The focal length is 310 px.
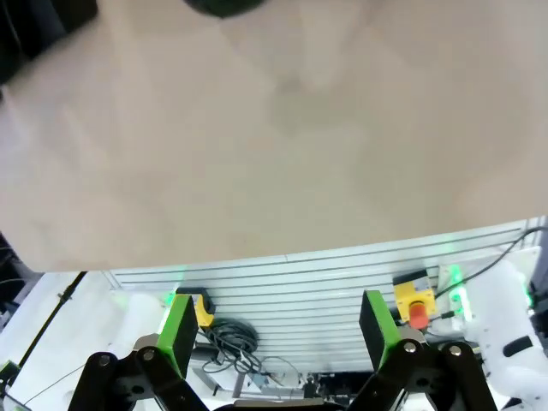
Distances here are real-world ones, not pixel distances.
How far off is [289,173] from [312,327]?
514 millimetres

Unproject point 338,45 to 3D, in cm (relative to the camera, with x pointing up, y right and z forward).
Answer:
(14.7, 5.8, 24.7)

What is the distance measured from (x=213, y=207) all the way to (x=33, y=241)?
443 millimetres

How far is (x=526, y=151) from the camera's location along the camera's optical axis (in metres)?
0.261

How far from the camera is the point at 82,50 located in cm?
27.5

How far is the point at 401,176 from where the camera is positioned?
1.023ft

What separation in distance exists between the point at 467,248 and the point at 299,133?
43.1cm

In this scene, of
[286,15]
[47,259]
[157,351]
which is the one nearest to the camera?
[157,351]

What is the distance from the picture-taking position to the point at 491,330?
0.421 m

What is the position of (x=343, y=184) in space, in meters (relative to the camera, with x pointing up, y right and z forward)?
(0.029, 0.076, 0.329)

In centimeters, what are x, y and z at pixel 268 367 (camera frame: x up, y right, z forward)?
(-48.0, -1.4, 87.3)

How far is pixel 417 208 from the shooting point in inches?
13.00

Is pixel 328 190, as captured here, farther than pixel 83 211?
No

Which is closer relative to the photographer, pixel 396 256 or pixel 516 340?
pixel 516 340

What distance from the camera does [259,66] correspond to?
0.885ft

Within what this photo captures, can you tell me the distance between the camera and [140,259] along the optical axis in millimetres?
460

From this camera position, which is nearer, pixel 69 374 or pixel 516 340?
pixel 516 340

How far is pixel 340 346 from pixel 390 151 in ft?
2.034

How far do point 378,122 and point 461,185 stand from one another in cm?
12.4

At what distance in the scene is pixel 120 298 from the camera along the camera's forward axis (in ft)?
2.528

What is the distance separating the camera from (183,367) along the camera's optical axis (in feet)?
0.353

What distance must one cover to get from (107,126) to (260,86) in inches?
7.69

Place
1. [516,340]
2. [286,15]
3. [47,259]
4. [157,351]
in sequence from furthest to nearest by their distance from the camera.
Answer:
1. [47,259]
2. [516,340]
3. [286,15]
4. [157,351]
